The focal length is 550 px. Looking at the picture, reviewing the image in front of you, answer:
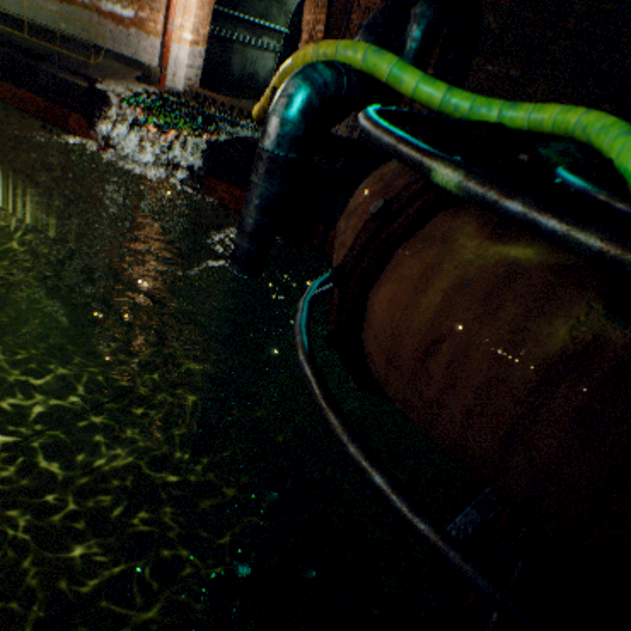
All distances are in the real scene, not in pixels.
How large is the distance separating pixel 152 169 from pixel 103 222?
7.77ft

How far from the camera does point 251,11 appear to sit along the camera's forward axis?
17.6m

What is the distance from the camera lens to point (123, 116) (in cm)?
1350

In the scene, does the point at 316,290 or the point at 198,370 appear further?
the point at 198,370

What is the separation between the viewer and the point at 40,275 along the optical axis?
14.8 metres

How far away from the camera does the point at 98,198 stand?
14657mm

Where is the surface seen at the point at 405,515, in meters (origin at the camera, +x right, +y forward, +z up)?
(0.32, 1.94, -0.74)

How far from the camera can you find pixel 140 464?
33.6 feet

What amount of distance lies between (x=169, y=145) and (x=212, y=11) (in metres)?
5.22

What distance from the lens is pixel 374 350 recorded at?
230cm

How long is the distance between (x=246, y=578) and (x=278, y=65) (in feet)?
91.5

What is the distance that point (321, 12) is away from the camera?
515 inches

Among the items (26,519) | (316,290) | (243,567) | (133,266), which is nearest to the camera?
(316,290)

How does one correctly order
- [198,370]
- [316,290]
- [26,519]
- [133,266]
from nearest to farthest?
[316,290] → [26,519] → [198,370] → [133,266]

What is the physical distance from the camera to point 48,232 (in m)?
15.9

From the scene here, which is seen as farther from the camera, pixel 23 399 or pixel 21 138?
pixel 21 138

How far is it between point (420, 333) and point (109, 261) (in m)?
14.4

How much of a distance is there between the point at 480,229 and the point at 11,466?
31.5 feet

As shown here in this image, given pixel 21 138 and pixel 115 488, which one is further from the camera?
pixel 21 138

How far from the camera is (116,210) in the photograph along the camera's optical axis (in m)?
14.4

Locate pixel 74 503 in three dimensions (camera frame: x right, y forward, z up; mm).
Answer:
(-4257, 8873, -3323)

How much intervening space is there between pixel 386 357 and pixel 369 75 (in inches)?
335

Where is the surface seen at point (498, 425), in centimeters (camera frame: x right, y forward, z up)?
(57, 177, -36)
